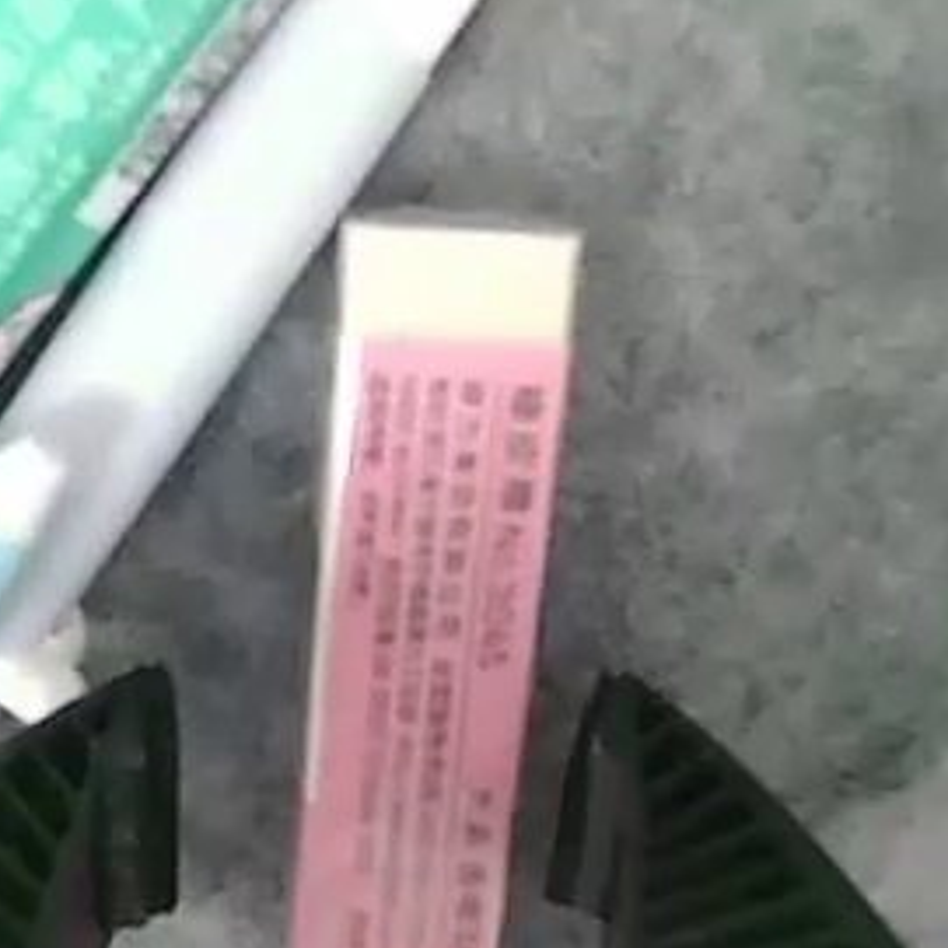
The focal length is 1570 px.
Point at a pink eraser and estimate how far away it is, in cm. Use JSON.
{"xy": [456, 309], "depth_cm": 11.0}
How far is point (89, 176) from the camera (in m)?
0.10
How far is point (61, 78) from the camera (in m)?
0.10
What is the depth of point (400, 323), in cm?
11.0
